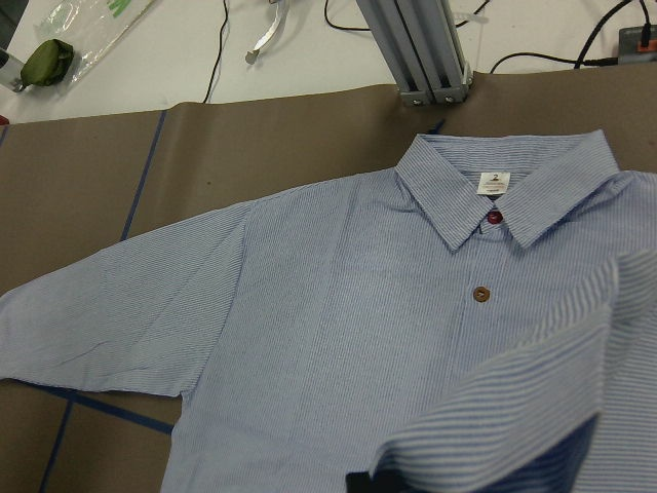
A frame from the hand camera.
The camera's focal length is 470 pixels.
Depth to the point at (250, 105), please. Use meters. 0.606m
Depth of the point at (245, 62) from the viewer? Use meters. 0.798m
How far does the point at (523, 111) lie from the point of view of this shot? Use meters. 0.448m
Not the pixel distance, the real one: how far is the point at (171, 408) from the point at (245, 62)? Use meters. 0.564m
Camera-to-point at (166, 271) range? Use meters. 0.572m
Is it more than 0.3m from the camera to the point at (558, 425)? no
